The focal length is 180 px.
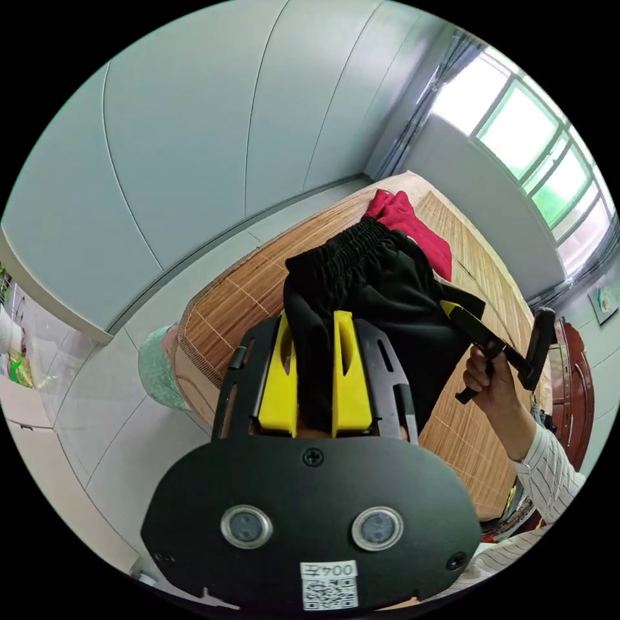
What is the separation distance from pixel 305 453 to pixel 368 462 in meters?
0.02

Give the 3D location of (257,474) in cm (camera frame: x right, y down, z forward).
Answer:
(-1.6, 4.7, 4.0)

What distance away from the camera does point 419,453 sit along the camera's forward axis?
0.143ft

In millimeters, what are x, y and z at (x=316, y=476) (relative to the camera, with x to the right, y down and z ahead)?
(1, 47, 40)

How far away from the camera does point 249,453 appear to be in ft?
0.15

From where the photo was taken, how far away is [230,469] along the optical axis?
41mm

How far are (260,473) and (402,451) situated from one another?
0.147 feet

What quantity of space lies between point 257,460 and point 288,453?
0.033ft

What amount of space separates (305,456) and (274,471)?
0.42 inches

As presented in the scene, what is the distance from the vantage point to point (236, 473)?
0.04 metres

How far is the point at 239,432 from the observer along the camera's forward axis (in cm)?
5.6

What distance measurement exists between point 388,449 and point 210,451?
0.06 metres

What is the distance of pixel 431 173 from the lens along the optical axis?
178.2 centimetres

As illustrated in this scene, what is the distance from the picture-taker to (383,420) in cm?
6.1

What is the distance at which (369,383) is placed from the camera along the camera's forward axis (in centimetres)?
7.6

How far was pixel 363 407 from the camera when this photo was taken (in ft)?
0.22

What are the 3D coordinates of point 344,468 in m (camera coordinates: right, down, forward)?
(0.010, 0.045, 0.042)
